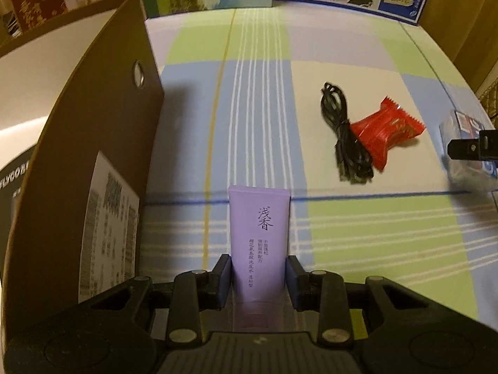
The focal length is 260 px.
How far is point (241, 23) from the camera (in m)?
0.31
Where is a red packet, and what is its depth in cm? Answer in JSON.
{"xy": [388, 127], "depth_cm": 20.0}
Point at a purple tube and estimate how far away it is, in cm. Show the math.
Location: (257, 211)
Opposite edges: (231, 258), (285, 258)
Span in the image = 285 - 231 = 54 px
True span ≈ 2.8 cm
Depth = focal length * true span / span in the image = 260 * 2.8 / 54 = 13.5 cm
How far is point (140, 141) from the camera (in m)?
0.18
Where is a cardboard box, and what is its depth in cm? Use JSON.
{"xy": [76, 84], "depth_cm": 8.8}
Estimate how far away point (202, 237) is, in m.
0.18
